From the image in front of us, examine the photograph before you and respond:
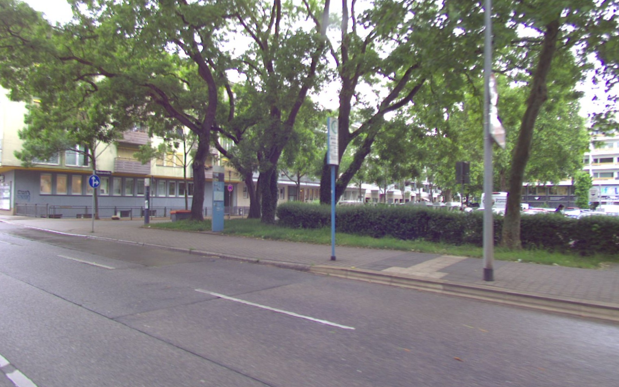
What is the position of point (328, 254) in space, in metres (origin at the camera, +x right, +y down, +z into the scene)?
(0.50, 1.61, 11.03)

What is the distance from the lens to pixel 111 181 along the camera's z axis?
3741cm

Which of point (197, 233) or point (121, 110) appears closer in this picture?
point (197, 233)

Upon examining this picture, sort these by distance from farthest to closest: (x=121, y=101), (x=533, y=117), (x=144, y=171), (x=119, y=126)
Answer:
1. (x=144, y=171)
2. (x=119, y=126)
3. (x=121, y=101)
4. (x=533, y=117)

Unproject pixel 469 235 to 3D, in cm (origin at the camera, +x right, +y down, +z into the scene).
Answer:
(497, 127, 1320)

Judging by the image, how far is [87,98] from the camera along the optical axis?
2259 cm

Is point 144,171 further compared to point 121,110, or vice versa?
point 144,171

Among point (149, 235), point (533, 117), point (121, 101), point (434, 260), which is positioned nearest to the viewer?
point (434, 260)

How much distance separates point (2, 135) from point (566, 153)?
60.0m

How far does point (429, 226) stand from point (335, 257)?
5.23m

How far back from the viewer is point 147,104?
2162 cm

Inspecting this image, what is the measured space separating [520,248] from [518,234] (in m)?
0.74

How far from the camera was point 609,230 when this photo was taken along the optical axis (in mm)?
11603

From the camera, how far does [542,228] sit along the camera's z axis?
12.4 meters

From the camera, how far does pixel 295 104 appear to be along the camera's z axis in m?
18.5

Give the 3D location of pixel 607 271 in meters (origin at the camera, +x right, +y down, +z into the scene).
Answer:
(5.86, 1.50, 8.58)

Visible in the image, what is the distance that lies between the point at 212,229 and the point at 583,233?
1276cm

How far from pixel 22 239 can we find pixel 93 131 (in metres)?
11.3

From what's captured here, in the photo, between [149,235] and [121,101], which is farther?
[121,101]

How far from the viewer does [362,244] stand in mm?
12511

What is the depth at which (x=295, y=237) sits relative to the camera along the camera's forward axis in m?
14.2

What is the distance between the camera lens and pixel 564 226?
39.9 ft

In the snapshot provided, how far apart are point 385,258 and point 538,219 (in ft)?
17.4
